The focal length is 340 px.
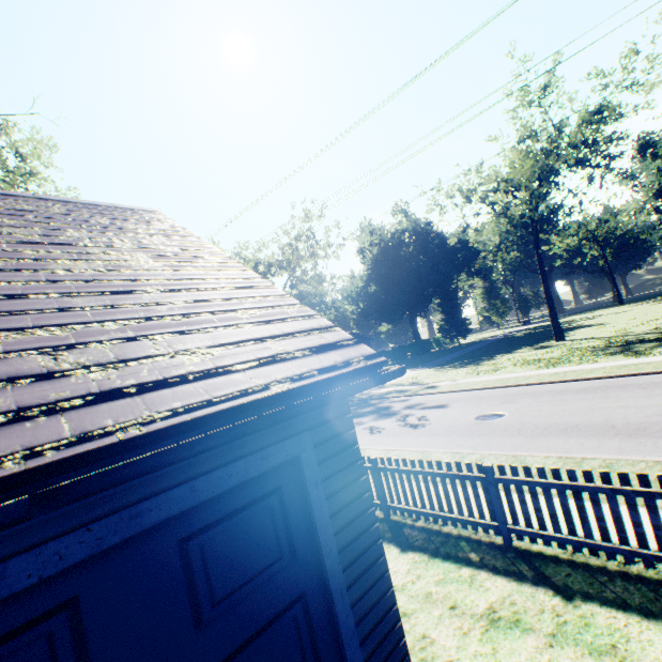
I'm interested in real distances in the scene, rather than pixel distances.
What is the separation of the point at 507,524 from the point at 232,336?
5.39m

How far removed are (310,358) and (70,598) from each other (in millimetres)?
2338

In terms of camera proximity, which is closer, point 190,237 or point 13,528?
point 13,528

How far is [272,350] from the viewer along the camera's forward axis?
3.42 meters

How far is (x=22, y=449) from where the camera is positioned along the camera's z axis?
5.97 feet

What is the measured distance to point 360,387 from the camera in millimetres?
3262

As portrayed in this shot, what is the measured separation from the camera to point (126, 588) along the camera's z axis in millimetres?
2145

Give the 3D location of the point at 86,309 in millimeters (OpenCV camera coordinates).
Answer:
(-2323, -202, 3249)

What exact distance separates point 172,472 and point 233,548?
0.80 meters

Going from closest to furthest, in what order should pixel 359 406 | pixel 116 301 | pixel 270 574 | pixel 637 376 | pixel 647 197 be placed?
pixel 270 574, pixel 116 301, pixel 637 376, pixel 359 406, pixel 647 197

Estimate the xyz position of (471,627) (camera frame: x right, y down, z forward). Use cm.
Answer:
(173, 366, 422)

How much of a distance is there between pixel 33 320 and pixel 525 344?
38.8 meters

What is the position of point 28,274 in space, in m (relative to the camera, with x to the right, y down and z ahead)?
(-3.18, -0.59, 3.60)

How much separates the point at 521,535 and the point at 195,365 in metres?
5.74

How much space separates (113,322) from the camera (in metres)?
3.17

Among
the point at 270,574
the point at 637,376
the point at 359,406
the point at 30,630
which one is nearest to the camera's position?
the point at 30,630

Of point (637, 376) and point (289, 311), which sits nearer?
point (289, 311)

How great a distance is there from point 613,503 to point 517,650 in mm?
2244

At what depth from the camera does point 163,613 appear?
7.36 ft

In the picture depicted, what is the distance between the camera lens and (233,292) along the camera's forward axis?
4560mm

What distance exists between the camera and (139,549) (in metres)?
2.23

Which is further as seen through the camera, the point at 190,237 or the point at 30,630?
the point at 190,237

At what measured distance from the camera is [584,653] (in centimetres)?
359
